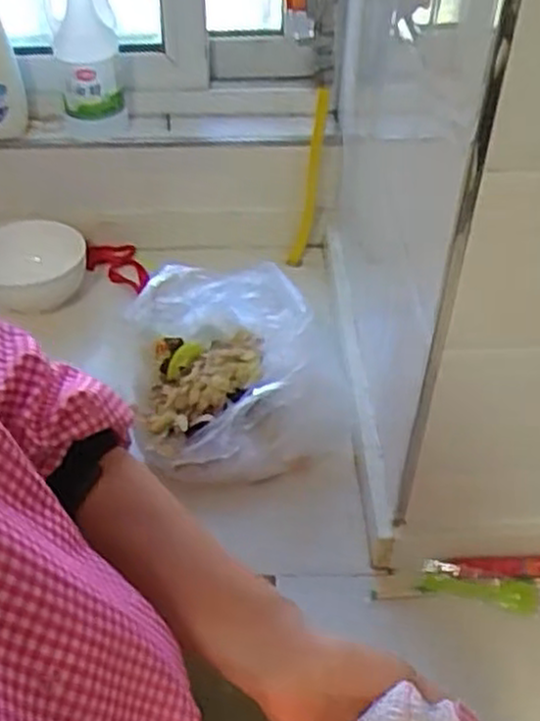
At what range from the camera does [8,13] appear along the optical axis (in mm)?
1151

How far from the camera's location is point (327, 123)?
119.4 cm

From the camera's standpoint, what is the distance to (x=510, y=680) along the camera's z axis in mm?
702

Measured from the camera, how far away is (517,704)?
2.239 feet

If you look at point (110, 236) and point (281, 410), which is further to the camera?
point (110, 236)

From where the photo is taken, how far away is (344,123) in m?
1.21

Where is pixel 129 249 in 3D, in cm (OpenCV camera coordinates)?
(-22.1, -17.1, 125.0)

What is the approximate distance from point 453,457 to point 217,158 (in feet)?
2.27

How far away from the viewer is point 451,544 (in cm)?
78.0

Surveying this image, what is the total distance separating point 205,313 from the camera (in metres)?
0.98

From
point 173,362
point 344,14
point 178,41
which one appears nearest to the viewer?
point 173,362

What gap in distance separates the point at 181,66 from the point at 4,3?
256 mm

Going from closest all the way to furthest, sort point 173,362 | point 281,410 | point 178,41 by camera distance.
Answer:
point 281,410 → point 173,362 → point 178,41

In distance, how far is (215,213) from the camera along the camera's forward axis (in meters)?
1.24

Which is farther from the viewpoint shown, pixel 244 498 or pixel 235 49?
pixel 235 49

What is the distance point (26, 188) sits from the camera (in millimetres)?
1253

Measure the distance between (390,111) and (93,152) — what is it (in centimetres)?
43.8

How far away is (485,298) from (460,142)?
0.54 metres

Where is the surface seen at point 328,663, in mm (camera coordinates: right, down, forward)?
(33, 170, 426)

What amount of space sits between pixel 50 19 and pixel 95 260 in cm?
33.7

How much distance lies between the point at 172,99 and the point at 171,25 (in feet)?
0.34

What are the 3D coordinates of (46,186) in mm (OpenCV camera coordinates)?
(-348, -267, 1244)

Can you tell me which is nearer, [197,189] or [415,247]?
[197,189]
